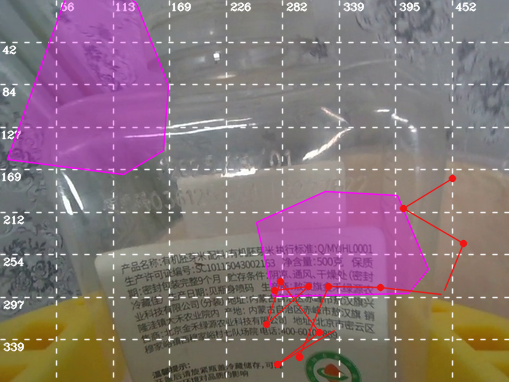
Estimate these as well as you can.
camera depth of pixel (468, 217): 0.176 meters
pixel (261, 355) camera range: 0.067 meters
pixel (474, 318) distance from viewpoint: 0.071 meters
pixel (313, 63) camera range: 0.213 meters
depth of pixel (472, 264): 0.191 meters
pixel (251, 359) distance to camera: 0.067 meters
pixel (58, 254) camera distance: 0.251 meters
